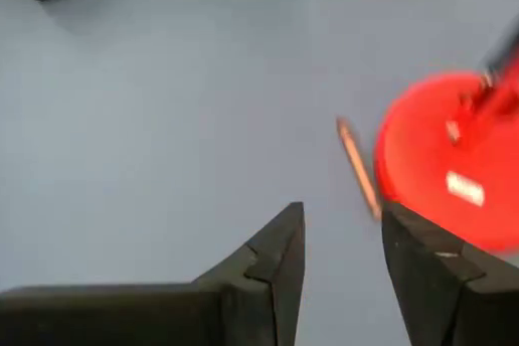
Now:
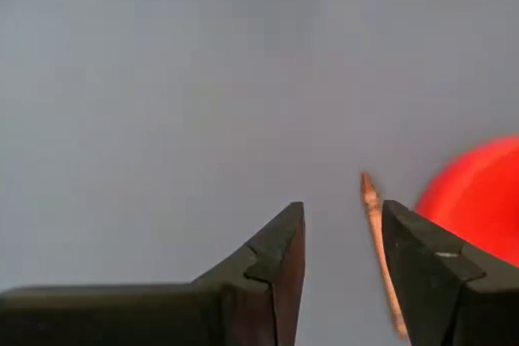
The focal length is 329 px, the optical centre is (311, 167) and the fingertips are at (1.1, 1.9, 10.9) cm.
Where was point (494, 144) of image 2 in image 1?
[422, 84]
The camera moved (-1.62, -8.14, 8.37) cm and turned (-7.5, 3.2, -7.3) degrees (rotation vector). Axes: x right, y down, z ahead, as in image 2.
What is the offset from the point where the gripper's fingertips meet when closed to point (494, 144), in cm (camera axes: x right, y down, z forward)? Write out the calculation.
In image 1: (422, 84)
Lens distortion: small
Without the rotation = (422, 84) rotated by (7.5, -3.2, 7.3) degrees = (418, 53)
Parallax in y = 53 − 144 = -91 px
Pixels from centre = 53 − 167 = -114 px
Depth = (focal length × move down − pixels from centre × move ahead) ÷ parallax = (329 × (-8.14) − (-114) × 8.37) ÷ (-91) = (-2678.06 − (-954.18)) ÷ (-91) = -1723.88 ÷ (-91) = 18.9 cm
Right of the camera = (x − centre x) × depth ÷ focal length = (494 − 311) × 18.9 ÷ 329 = 10.5 cm
Down from the camera = (y − centre y) × depth ÷ focal length = (144 − 167) × 18.9 ÷ 329 = -1.3 cm
Offset = (right, down, depth) − fingertips = (10.5, -1.3, 18.9) − (1.1, 1.9, 10.9) = (9.4, -3.2, 8.0) cm
Between the fingers? no
